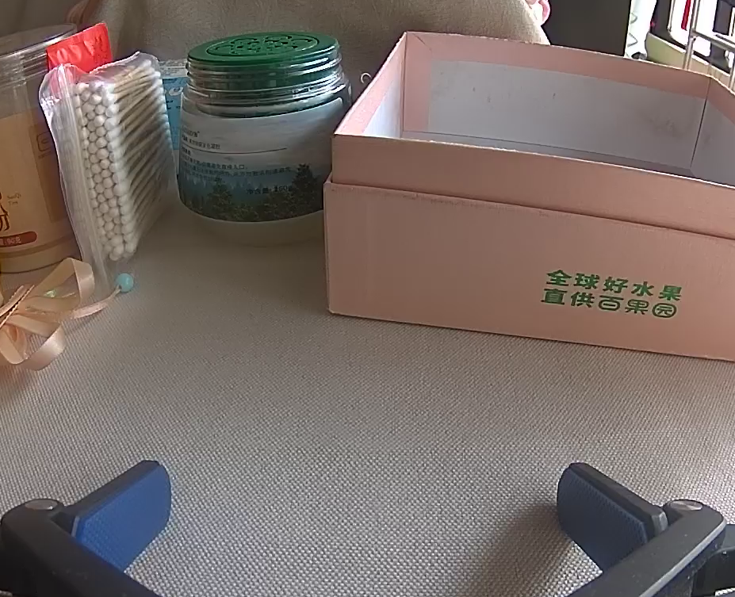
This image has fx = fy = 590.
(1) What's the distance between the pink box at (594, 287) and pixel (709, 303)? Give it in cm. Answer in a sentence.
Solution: A string stretched from the pink box at (594, 287) to pixel (709, 303) would measure 4.4 cm.
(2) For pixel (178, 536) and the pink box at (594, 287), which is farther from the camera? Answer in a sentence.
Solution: In terms of distance to the camera, between pixel (178, 536) and the pink box at (594, 287) the larger belongs to the pink box at (594, 287).
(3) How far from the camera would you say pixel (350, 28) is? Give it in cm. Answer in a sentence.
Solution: Seen from the camera, pixel (350, 28) lies at a depth of 35.8 cm.
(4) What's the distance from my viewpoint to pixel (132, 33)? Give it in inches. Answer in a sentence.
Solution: The z-distance from the camera to pixel (132, 33) is 14.1 in.
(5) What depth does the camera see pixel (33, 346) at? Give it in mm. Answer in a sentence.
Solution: The distance between the lens and pixel (33, 346) is 183 mm.
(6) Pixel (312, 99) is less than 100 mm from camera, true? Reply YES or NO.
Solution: NO
